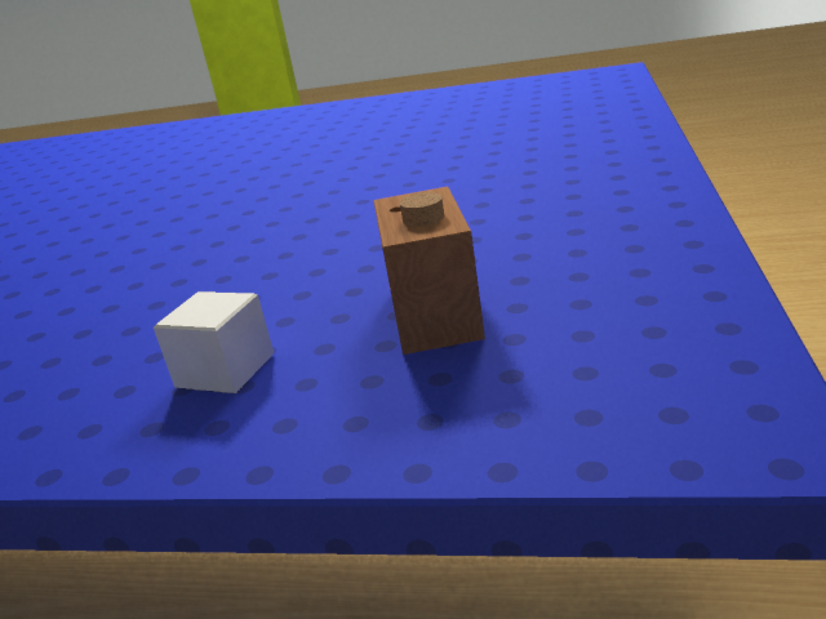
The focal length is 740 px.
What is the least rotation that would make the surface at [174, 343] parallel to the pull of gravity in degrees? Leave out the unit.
0

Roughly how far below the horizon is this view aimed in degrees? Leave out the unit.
27

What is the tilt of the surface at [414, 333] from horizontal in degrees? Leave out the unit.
90

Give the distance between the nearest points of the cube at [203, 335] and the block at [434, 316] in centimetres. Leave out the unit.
6.9

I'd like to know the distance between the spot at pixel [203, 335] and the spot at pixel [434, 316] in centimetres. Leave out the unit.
11.4

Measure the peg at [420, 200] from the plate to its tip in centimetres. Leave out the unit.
1.0

